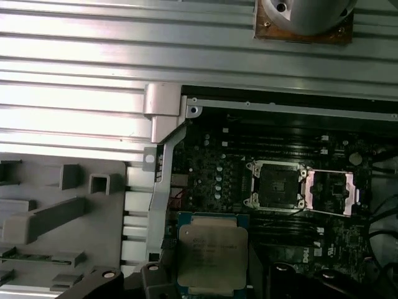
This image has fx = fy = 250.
<question>The cpu at (x=211, y=254) is how far from the camera in m? Leave out the unit.</question>
<answer>0.150</answer>
<question>Estimate the camera's range to the surface at (x=335, y=192). Use m. Leave out the unit.</question>
<answer>0.374</answer>
<question>The cpu at (x=211, y=254) is how far from the surface at (x=207, y=76) in m? Leave out the unit.</question>
<answer>0.315</answer>
<question>Estimate the true distance between the surface at (x=25, y=97) and the surface at (x=311, y=55). Use m. Leave out the unit.</question>
<answer>0.480</answer>
